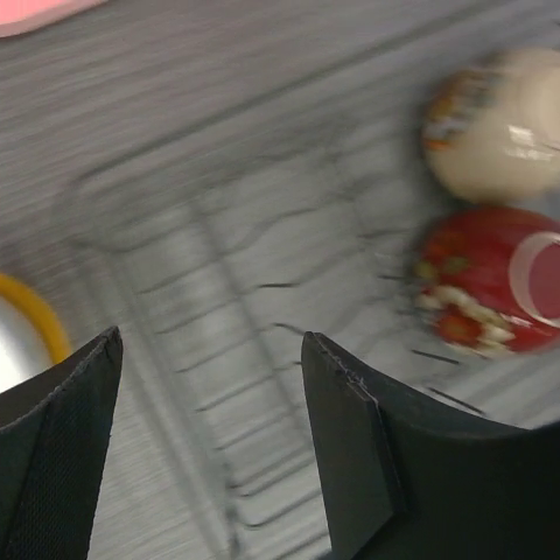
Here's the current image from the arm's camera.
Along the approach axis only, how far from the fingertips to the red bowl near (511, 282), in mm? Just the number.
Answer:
99
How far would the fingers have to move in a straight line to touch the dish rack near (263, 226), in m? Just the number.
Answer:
0.206
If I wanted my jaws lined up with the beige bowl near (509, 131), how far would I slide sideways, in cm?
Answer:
right: 19.0
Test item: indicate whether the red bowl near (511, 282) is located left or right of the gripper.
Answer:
right
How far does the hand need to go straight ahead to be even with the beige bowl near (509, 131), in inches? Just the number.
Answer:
7.2
